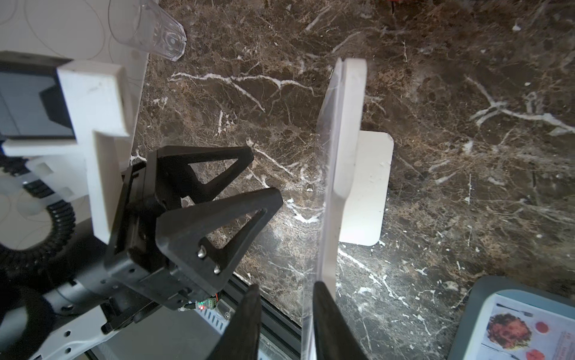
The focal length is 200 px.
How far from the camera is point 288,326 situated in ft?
1.163

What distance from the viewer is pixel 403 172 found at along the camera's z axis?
0.876 ft

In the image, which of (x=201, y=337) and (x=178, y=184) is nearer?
(x=178, y=184)

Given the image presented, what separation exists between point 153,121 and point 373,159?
45.1cm

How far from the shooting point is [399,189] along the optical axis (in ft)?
0.887

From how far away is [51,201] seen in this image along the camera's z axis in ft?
0.370

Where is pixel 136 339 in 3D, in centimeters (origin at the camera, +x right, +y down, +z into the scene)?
(-39.7, 39.5, 53.2)

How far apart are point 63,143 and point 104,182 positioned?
0.078ft

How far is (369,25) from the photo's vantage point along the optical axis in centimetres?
26.8

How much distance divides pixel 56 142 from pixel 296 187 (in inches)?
10.40

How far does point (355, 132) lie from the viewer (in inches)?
3.52

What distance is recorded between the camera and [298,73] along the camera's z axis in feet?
1.014

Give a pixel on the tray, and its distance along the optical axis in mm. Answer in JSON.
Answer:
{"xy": [474, 318], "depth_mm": 223}

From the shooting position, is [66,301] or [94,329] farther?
[94,329]

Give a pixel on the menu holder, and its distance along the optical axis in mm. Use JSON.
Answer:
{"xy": [348, 124], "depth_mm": 90}

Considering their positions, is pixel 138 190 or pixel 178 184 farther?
pixel 178 184

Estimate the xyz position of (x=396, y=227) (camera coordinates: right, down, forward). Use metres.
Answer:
(0.151, 0.062, 0.276)

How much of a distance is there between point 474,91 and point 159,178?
33.8 centimetres

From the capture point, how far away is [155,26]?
1.101ft
